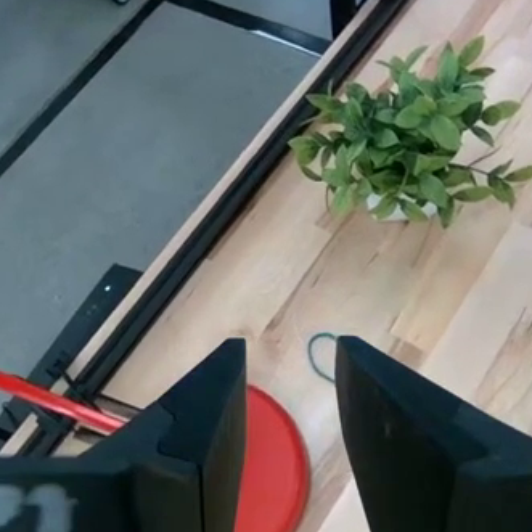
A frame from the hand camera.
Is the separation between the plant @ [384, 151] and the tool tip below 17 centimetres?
no
